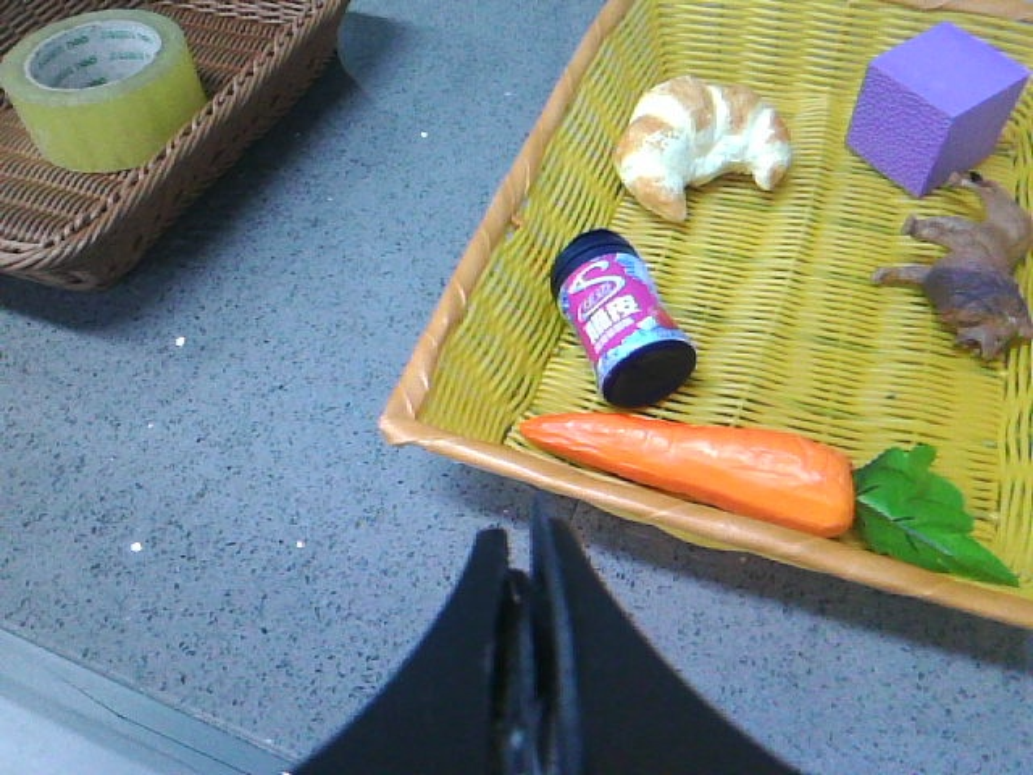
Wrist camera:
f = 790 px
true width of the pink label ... 0.04 meters
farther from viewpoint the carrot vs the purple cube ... the purple cube
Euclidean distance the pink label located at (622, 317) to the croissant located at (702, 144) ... 0.15 meters
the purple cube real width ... 0.09 meters
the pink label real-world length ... 0.09 meters
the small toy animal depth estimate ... 0.39 meters
